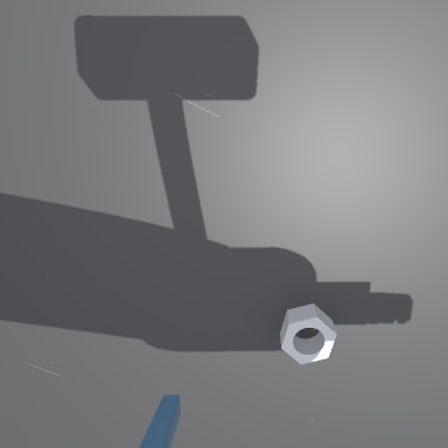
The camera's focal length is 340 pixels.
Operator: For the TCP to reach pixel column 92, row 239, what translation is needed in the TCP frame?
Robot: left 4.3 in, up 1.9 in, forward 2.2 in
Operator: Would a 3 in advance of the TCP along its approach vector fall short of pixel column 328, row 247? (yes/no)
Robot: no
Operator: need the TCP aimed at pixel column 328, row 247, camera frame up or down?
Robot: up
Operator: Q: how far are the fingertips from the nut?
Robot: around 2.1 in
Operator: How far are the pincers' tips from pixel column 348, row 329?
Robot: around 2.5 in
Operator: sideways move needed to align with pixel column 328, row 247?
Robot: right 0.4 in
